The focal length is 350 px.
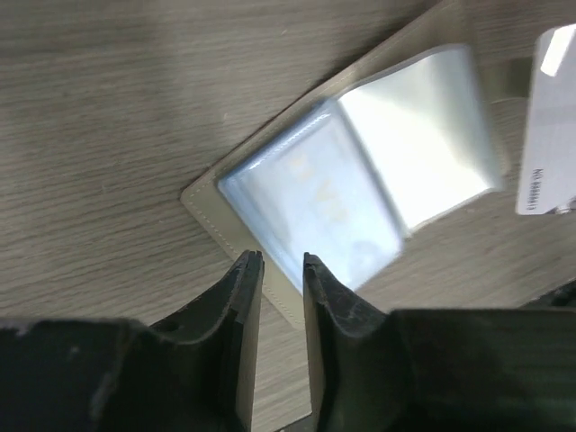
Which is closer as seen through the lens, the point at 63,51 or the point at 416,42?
the point at 63,51

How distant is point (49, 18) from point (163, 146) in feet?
0.184

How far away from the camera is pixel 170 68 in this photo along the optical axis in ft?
0.459

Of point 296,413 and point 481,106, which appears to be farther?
point 296,413

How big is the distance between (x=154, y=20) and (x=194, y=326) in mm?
119

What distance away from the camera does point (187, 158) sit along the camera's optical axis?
15.3 centimetres

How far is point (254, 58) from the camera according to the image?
15.2cm

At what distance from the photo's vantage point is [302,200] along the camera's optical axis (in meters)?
0.168

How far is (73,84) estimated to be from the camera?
129 mm

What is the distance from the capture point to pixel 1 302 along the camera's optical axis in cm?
14.0

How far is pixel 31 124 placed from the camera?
12.7 cm

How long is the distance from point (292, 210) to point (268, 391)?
117mm

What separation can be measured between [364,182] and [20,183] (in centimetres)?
14.6

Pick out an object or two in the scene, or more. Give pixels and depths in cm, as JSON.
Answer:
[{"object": "pale blue panel", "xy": [315, 198], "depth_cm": 17.0}, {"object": "card", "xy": [549, 117], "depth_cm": 12.8}]

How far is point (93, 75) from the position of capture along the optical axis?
0.130 metres

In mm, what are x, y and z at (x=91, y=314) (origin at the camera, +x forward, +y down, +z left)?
(155, 43, 88)

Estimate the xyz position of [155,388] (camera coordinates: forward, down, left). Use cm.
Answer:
(4.2, 2.0, 1.6)

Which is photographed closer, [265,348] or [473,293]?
[265,348]
